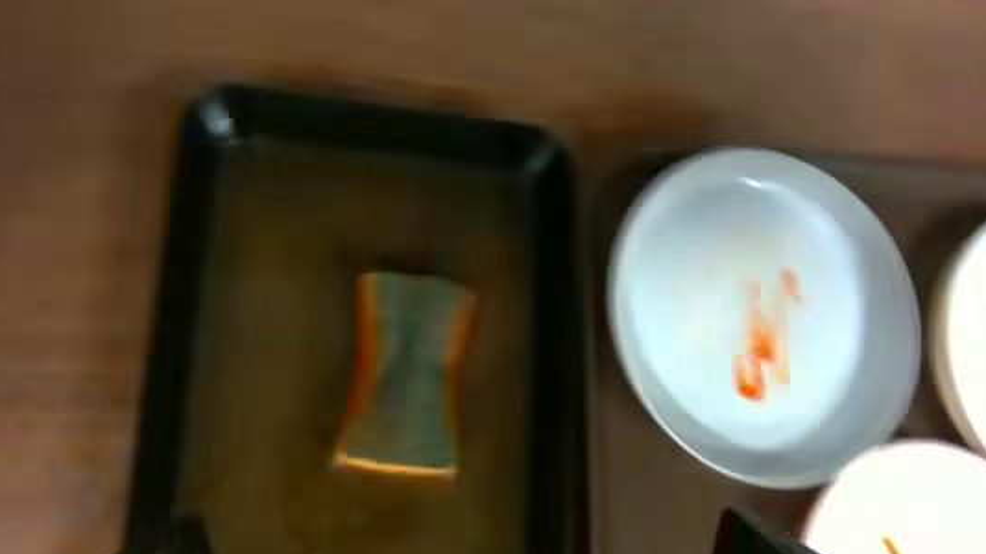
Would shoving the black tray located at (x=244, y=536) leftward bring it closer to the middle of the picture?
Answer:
no
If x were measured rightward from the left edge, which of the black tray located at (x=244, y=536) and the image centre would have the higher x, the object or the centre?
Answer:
the centre
